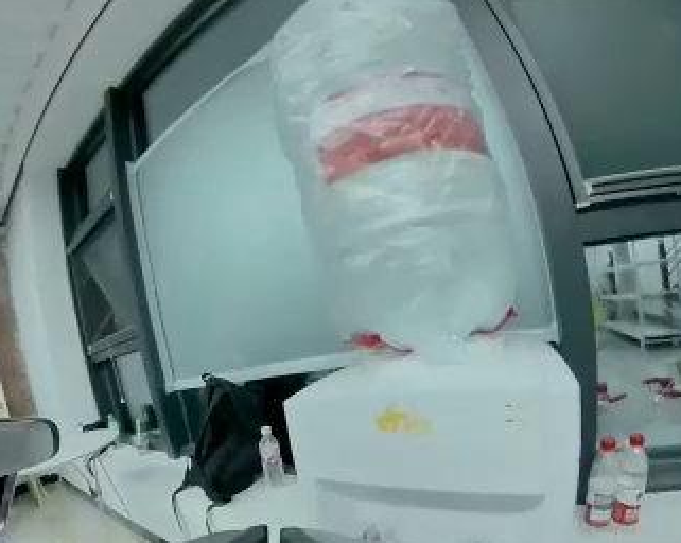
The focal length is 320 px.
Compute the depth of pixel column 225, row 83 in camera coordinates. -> around 1383 mm
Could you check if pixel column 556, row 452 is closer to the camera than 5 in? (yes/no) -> no
